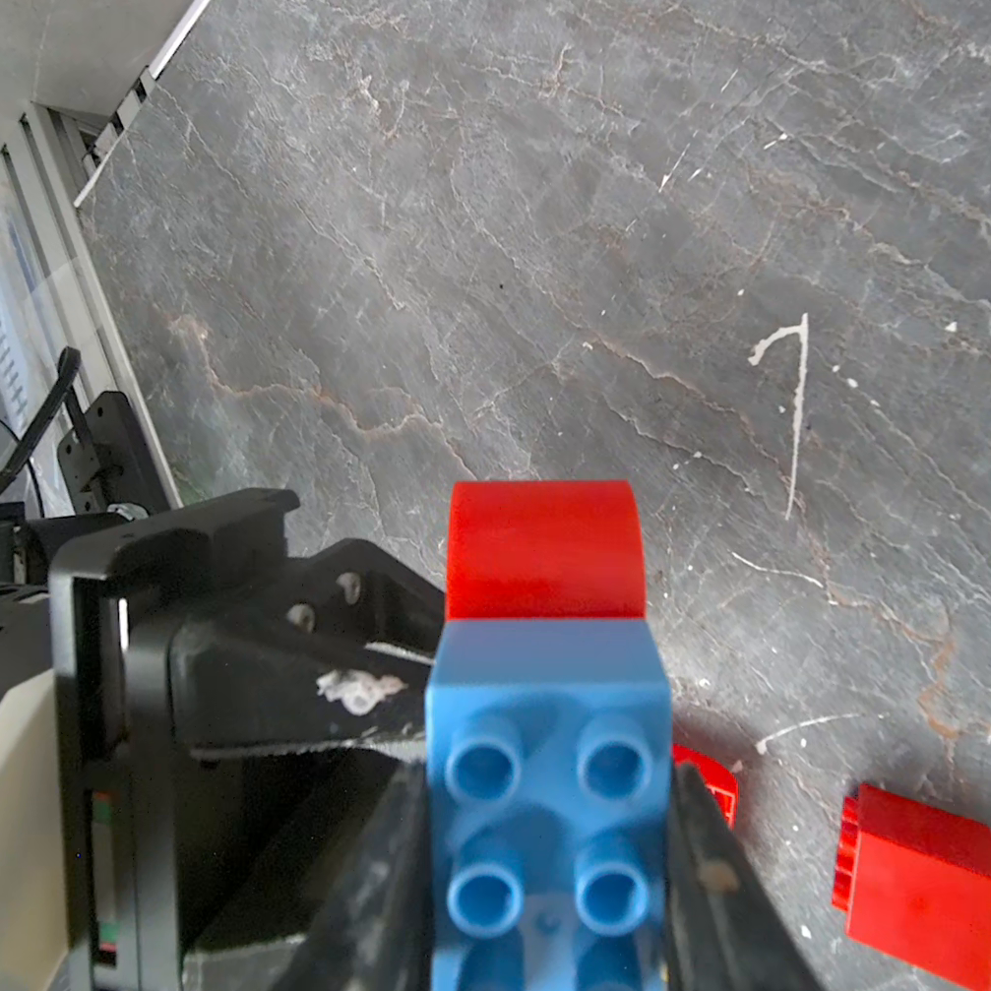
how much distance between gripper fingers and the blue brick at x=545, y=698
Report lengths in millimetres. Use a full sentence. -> From the end effector fingertips to the blue brick at x=545, y=698 it is 23 mm.
